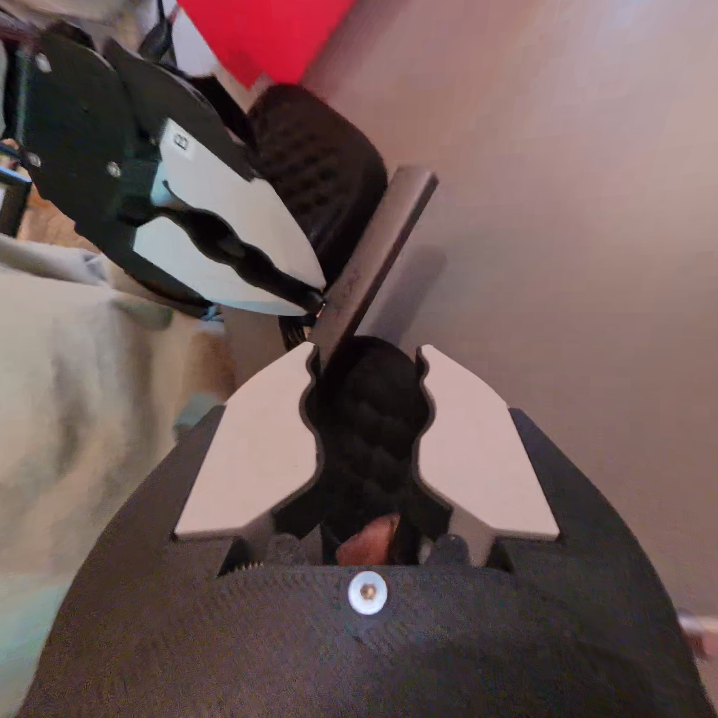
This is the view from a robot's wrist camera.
> please estimate depth for the point at [603, 309]
[mm]
122 millimeters
> Estimate how far from the lens the point at [583, 176] is. [mm]
135 millimeters
> How far does the point at [409, 385] lie from the point of view of this shot, in mm?
148 millimeters
> More than 60 millimeters between the camera and the point at [505, 371]? (Y/N)
Y
> Tell me how far into the scene the point at [510, 254] sits, measured from the camera. [mm]
147 millimeters
> What is the depth value of the point at [539, 34], in mm?
158 millimeters
> Estimate how far from the lens the point at [88, 36] is. [mm]
147 millimeters
